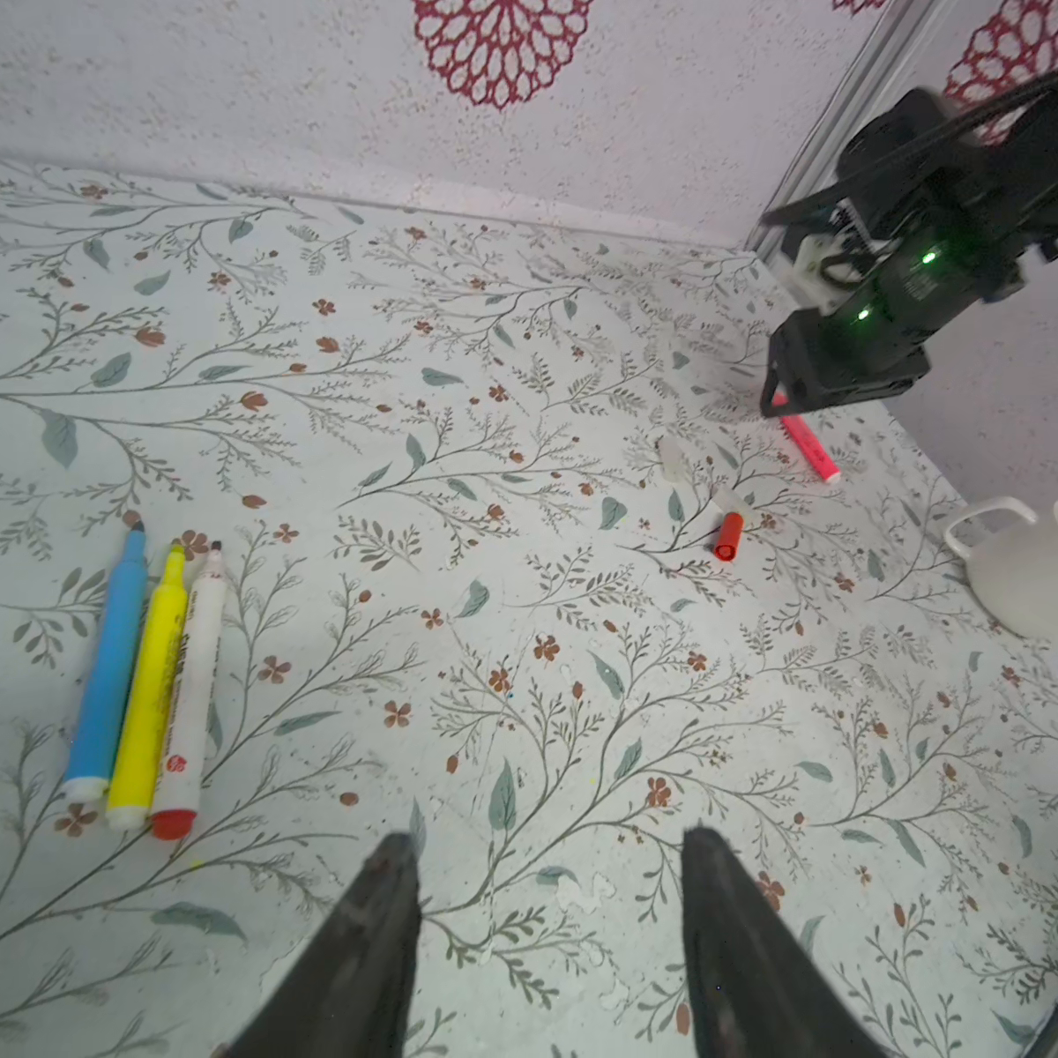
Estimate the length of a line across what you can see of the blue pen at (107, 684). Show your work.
Physical size: about 12.1 cm
Endpoints: (82, 802), (143, 524)
Size in the image = sqrt((143 - 82)^2 + (802 - 524)^2) = 285 px
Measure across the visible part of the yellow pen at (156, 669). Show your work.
Physical size: about 11.9 cm
Endpoints: (122, 829), (183, 549)
Size in the image = sqrt((183 - 122)^2 + (829 - 549)^2) = 287 px
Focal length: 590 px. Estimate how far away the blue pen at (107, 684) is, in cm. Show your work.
Depth = focal length * physical size / size in the image = 590 * 12.1 / 285 = 25.0 cm
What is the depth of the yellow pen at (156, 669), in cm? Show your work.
Depth = focal length * physical size / size in the image = 590 * 11.9 / 287 = 24.5 cm
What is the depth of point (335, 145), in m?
0.540
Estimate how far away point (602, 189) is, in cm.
69.2
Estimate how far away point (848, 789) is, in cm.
37.2
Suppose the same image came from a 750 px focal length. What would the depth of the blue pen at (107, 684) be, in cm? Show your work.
Depth = focal length * physical size / size in the image = 750 * 12.1 / 285 = 31.8 cm
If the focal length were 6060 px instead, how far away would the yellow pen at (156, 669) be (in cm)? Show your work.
Depth = focal length * physical size / size in the image = 6060 * 11.9 / 287 = 251.3 cm
